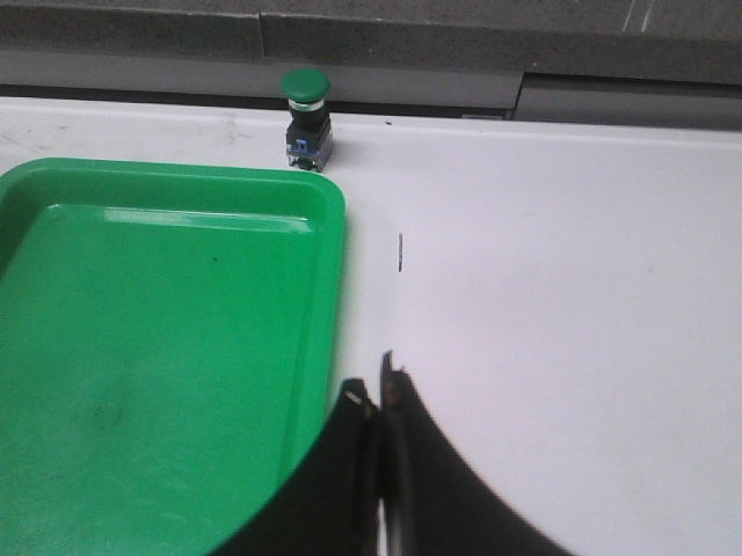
The lateral shift required before the jaws line up with the green cap is 5.3 centimeters left.
For pointing at the green cap, the required shift in the wrist image is up.
The green cap lies at roughly 43.8 centimeters from the camera.
